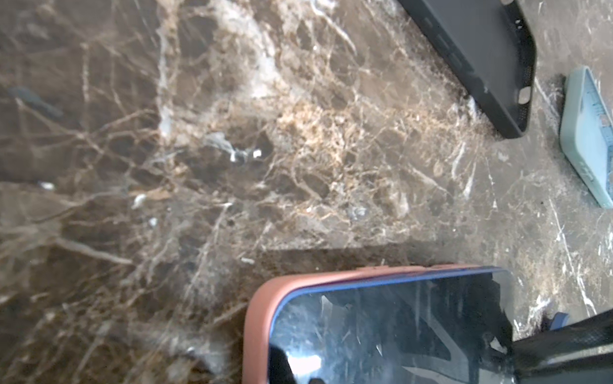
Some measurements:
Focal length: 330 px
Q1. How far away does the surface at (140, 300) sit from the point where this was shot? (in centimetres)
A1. Roughly 8.1 centimetres

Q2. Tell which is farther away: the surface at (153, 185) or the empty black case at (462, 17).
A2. The empty black case at (462, 17)

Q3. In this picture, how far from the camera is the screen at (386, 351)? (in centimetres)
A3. Roughly 11.9 centimetres

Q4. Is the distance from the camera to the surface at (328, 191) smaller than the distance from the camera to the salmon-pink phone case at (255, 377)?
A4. No

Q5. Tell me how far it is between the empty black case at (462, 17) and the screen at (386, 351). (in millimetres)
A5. Roughly 173 millimetres

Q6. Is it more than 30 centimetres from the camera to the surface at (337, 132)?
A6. No

